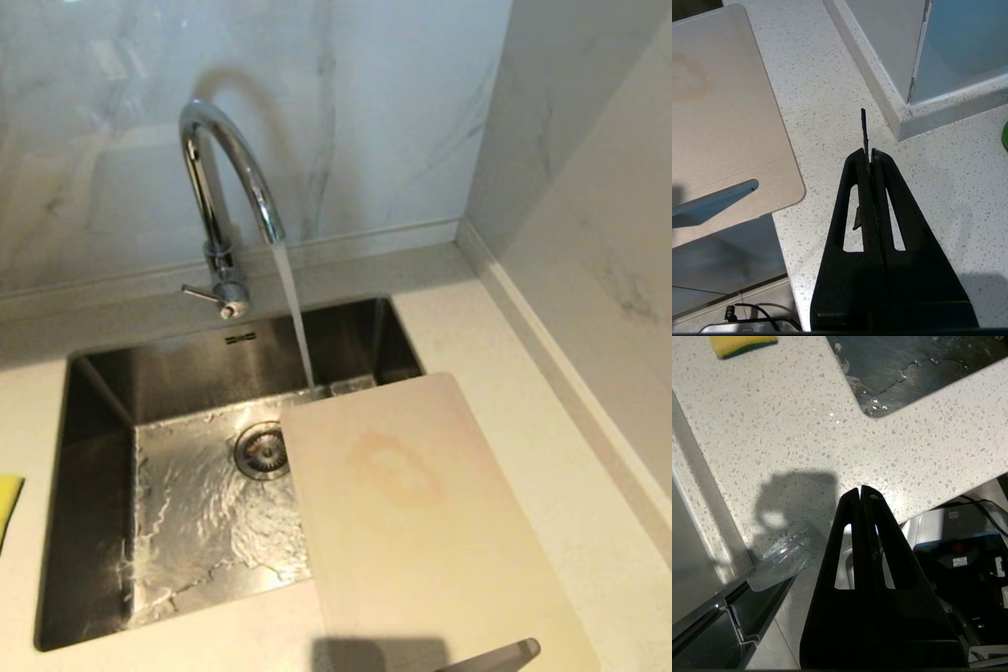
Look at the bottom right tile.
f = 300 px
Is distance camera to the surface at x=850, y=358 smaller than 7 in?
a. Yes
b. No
b. No
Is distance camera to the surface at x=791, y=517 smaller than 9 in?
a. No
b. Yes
a. No
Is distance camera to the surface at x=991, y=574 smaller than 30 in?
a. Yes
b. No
b. No
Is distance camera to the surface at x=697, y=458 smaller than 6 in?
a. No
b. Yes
a. No
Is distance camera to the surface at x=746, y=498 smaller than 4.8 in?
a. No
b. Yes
a. No
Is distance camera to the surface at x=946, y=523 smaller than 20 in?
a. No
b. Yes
a. No
